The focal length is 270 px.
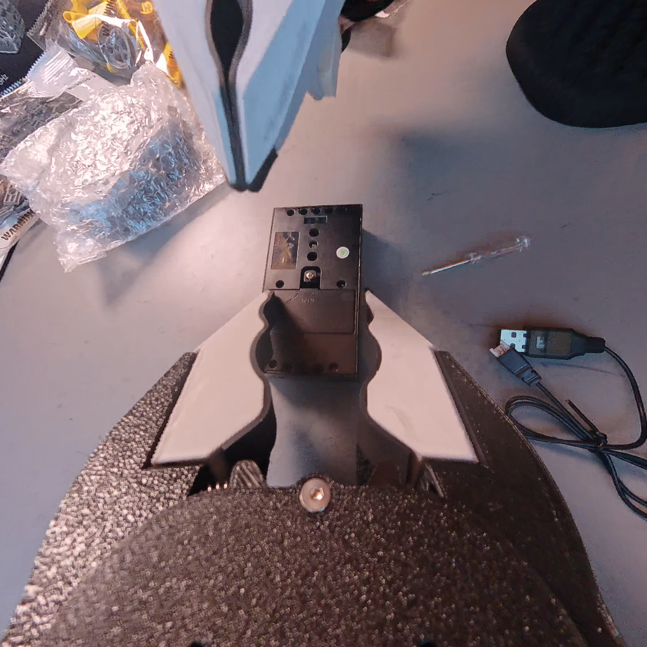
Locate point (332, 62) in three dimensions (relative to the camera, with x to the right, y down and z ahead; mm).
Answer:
(4, -102, 106)

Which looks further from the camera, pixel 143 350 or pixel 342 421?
pixel 143 350

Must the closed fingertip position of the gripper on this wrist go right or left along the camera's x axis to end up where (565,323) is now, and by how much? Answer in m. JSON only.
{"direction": "right", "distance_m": 0.134}

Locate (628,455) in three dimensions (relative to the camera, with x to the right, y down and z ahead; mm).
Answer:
(136, 59, 121)

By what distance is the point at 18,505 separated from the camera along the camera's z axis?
0.16 meters

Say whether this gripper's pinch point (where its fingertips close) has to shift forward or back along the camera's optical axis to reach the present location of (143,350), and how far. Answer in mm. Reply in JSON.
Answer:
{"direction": "forward", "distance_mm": 28}

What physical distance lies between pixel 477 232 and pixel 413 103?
0.12 metres

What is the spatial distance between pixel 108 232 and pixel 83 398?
0.11 meters

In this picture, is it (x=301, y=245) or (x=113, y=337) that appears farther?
(x=113, y=337)

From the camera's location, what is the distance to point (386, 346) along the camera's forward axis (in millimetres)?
97

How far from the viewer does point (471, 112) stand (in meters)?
0.20

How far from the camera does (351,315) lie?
131 mm

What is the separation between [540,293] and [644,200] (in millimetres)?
90

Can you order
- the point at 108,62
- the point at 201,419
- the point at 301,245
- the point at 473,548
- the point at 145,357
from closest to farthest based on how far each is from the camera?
1. the point at 473,548
2. the point at 201,419
3. the point at 301,245
4. the point at 145,357
5. the point at 108,62

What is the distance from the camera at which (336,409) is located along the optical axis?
154 millimetres

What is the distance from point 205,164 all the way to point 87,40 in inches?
7.30

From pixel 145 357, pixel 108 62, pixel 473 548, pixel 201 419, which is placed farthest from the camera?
pixel 108 62

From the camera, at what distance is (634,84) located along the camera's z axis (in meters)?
0.17

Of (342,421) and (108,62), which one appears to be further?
(108,62)

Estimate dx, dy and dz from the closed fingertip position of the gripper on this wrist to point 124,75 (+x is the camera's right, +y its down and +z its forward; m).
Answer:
(-0.191, -0.225, 0.109)

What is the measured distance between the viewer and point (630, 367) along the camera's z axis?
0.14 m

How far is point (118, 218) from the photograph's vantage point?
7.41 inches

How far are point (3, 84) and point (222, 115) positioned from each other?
16.82 inches

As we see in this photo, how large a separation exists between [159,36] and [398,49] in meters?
0.22

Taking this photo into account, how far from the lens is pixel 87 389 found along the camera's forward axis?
0.581 ft

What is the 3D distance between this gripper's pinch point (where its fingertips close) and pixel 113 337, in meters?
0.15

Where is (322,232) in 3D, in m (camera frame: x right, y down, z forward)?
(-0.001, -0.049, 0.146)
